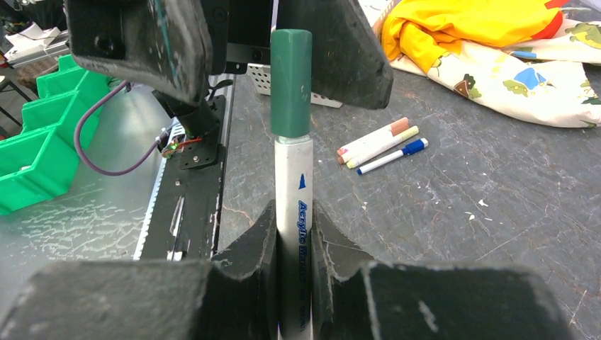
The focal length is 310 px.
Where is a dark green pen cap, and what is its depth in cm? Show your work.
Position in the image: (290, 40)
Edge pixels: (291, 29), (291, 137)
Span in pixels = 137 - 29 = 108 px
Physical span ≈ 3.0 cm
Distance = focal length · physical span / span in pixels = 310 · 3.0 / 108 = 8.6 cm
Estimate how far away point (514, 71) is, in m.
0.434
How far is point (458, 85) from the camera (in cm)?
47.4
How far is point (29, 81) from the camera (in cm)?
121.0
